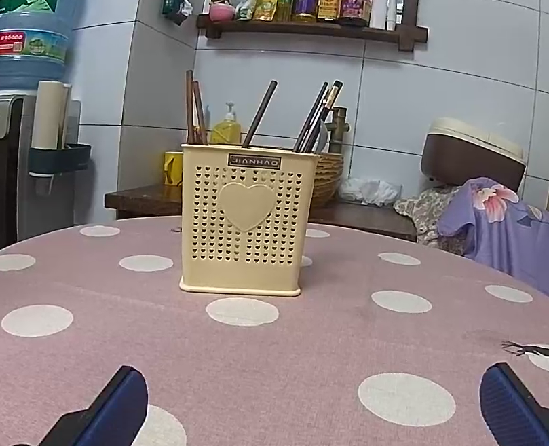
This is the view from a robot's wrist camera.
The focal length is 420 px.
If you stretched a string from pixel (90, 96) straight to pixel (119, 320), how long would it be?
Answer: 945 mm
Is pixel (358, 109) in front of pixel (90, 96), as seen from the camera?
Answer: No
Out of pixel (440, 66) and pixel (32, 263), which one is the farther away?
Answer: Pixel (440, 66)
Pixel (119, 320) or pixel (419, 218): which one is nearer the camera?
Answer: Pixel (119, 320)
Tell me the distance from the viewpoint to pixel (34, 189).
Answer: 957 mm
